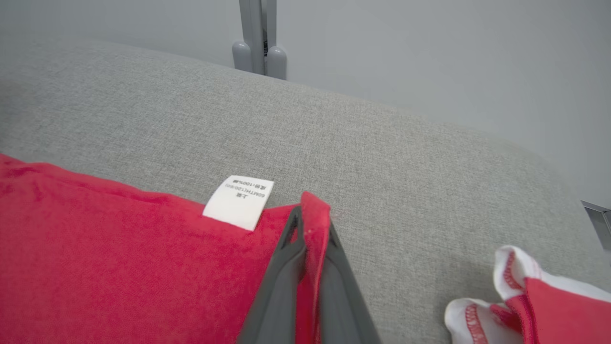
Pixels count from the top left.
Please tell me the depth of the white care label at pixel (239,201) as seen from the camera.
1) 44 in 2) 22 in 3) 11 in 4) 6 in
4
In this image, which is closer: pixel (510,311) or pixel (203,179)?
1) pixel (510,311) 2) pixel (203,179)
1
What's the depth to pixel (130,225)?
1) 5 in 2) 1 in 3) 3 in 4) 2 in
1
